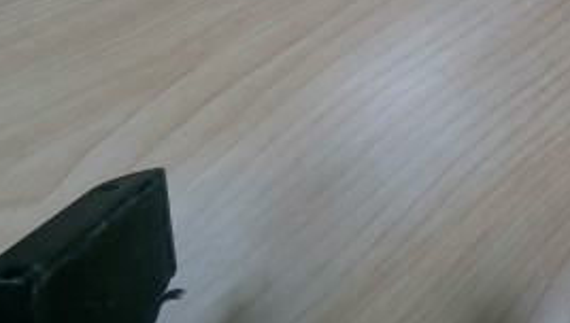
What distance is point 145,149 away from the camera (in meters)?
0.140

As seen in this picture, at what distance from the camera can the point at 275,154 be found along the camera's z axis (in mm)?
135

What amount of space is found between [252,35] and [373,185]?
0.068m

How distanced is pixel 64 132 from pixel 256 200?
0.062 m

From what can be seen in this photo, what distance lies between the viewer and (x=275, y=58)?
15.3 centimetres

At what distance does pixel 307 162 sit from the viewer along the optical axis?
133 mm

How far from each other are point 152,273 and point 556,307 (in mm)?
95

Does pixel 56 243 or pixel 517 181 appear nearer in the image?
pixel 56 243

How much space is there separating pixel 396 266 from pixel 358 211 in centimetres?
1.8

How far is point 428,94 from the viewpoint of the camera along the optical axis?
14.1cm

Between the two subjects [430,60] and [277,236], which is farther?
[430,60]

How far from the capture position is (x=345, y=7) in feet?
0.530

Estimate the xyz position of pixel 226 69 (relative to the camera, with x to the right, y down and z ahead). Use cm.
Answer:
(-1.8, -2.9, 15.2)

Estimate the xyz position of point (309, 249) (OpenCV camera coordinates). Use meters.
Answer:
(0.007, 0.023, 0.120)

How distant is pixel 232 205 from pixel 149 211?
0.046 metres

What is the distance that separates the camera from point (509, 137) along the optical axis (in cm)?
13.1

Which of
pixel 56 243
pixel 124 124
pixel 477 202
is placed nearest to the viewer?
pixel 56 243

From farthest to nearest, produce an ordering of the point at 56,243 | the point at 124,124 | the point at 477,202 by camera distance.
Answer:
1. the point at 124,124
2. the point at 477,202
3. the point at 56,243

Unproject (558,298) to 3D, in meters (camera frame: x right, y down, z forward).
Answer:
(0.069, 0.035, 0.108)

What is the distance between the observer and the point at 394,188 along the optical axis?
127mm

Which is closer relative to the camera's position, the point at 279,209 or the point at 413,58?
the point at 279,209

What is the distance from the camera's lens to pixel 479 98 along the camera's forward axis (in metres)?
0.139

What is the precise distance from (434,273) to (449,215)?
17 millimetres
